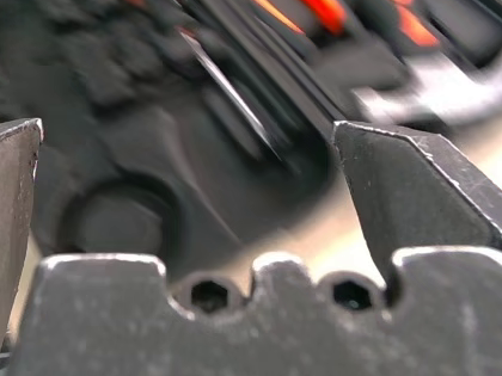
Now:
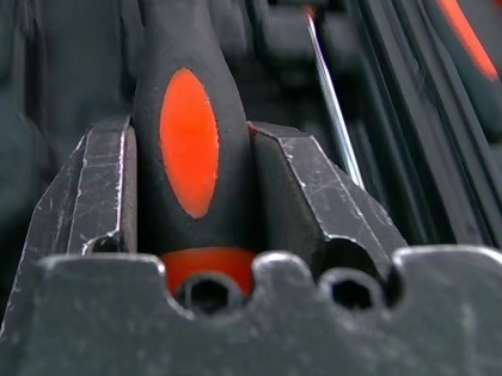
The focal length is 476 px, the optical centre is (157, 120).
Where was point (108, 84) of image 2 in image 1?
[81, 117]
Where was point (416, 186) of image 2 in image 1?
[282, 103]
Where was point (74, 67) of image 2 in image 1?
[55, 116]
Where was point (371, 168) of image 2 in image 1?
[256, 105]
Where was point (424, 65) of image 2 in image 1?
[261, 38]
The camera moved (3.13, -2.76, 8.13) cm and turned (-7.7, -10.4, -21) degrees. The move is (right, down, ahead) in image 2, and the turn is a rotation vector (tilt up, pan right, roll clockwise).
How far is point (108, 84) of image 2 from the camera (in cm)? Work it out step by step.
In image 1: (81, 117)
Lens distortion: small
Without the rotation = (81, 117) rotated by (7.7, 10.4, 21) degrees = (184, 43)
Parallax in x = 184 - 108 = 76 px
Pixels from centre = 184 - 157 = 27 px
Depth = (focal length * move right - pixels from centre * move ahead) / parallax = (476 * 3.13 - 27 * 8.13) / 76 = (1489.88 - 219.51) / 76 = 1270.37 / 76 = 16.7 cm
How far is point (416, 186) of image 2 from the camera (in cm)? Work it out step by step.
In image 1: (282, 103)
Lens distortion: small
Without the rotation = (282, 103) rotated by (7.7, 10.4, 21) degrees = (389, 103)
Parallax in y = 103 - 186 = -83 px
Pixels from centre = 103 - 120 = -17 px
Depth = (focal length * move down - pixels from centre * move ahead) / parallax = (476 * (-2.76) - (-17) * 8.13) / (-83) = (-1313.76 - (-138.21)) / (-83) = -1175.55 / (-83) = 14.2 cm
